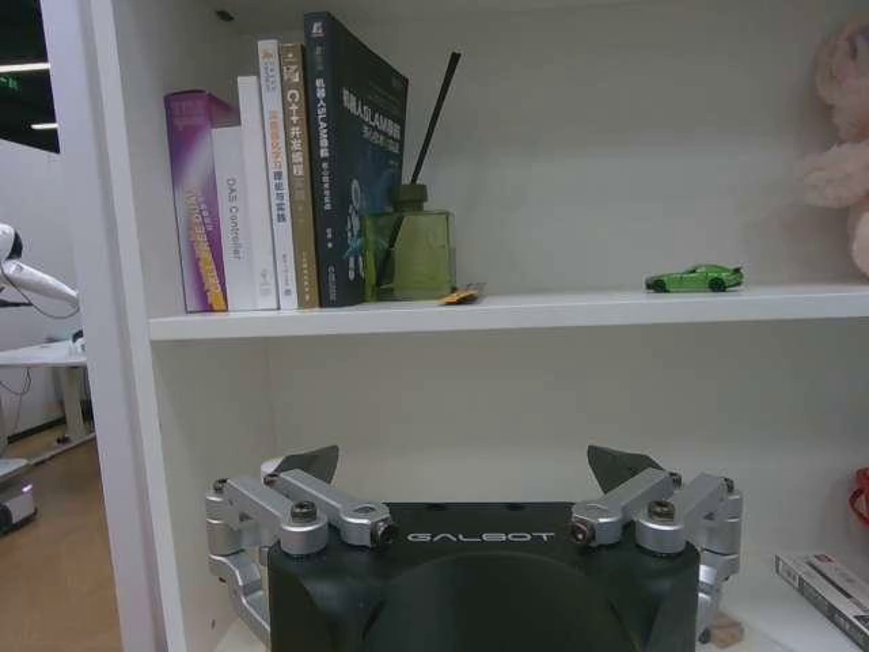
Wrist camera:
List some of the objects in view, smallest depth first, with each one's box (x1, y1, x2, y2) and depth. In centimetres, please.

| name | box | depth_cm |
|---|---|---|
| brown book | [280, 43, 320, 308] | 46.3 |
| white book | [258, 39, 299, 310] | 46.5 |
| green toy car | [645, 265, 744, 293] | 47.1 |
| purple book | [164, 90, 238, 312] | 48.5 |
| white book | [238, 76, 278, 310] | 48.9 |
| white book | [212, 126, 277, 311] | 49.8 |
| dark blue book | [304, 12, 407, 307] | 51.7 |
| green glass bottle | [364, 183, 455, 302] | 53.7 |
| white box | [775, 553, 869, 652] | 55.3 |

